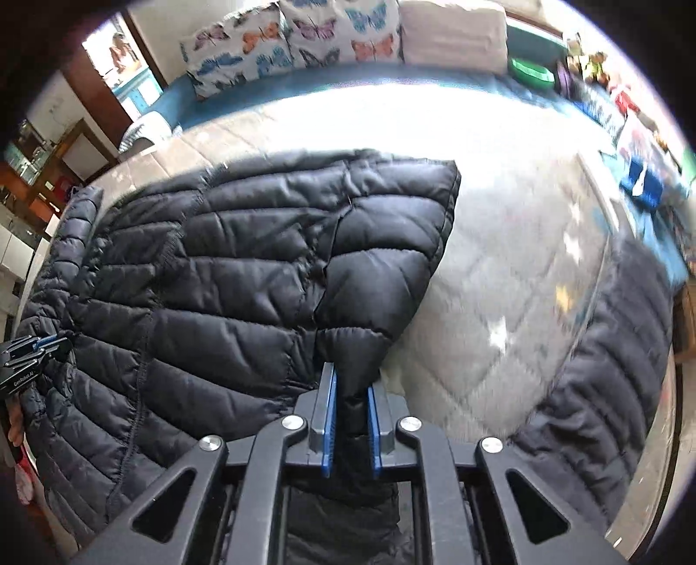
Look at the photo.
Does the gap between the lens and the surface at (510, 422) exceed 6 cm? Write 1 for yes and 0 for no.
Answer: 1
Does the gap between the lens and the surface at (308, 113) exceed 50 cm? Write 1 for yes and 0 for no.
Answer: 0
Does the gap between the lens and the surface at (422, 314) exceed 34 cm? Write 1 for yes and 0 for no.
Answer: 0
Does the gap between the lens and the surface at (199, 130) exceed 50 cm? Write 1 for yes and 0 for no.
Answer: 0
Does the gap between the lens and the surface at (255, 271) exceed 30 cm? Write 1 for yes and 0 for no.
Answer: 0
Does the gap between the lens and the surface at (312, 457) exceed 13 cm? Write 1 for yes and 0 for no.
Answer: 0
